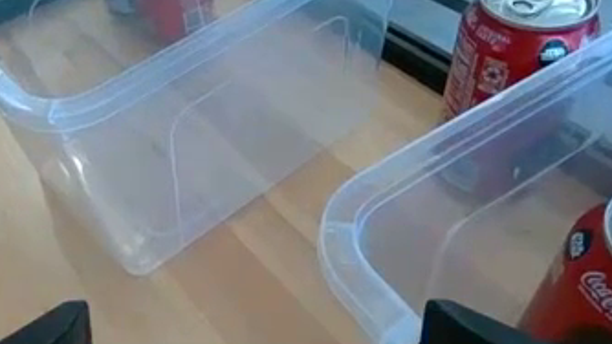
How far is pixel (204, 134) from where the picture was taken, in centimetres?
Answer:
The depth is 32.1 cm.
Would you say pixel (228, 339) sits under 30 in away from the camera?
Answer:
Yes.
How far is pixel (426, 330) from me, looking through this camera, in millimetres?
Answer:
Approximately 111 mm.
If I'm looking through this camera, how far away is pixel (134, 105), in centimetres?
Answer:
It's roughly 26.9 cm from the lens.
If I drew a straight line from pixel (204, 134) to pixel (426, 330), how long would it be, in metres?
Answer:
Just about 0.230 m.
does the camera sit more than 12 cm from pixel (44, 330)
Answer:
No.
